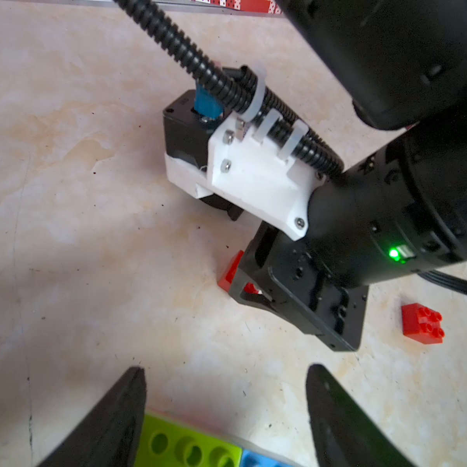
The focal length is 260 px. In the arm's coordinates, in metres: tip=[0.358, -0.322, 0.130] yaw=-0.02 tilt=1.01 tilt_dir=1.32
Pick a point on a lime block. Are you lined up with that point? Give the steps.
Lime block: pixel (190, 444)
Spot straight below the gripper: (170, 382)
Gap right in the image ~ -0.002 m
Gap up in the image ~ -0.023 m
Image right, in the arm's axes = (cos(yaw), sin(yaw)) = (cos(-0.02), sin(-0.02)) = (1.000, -0.020)
Image up, in the arm's axes = (-sin(yaw), cos(yaw)) = (0.020, 1.000)
Move = gap right * image right + gap up * image up = -0.002 * (1.000, -0.020) + (-0.023) * (0.020, 1.000) = (-0.002, -0.023) m
New position = tip + move = (0.358, -0.322) + (-0.002, -0.023) = (0.356, -0.345) m
Distance to move = sqrt((-0.002)**2 + (-0.023)**2) = 0.023 m
Lined up (within 0.02 m)? 0.023 >= 0.02, so no
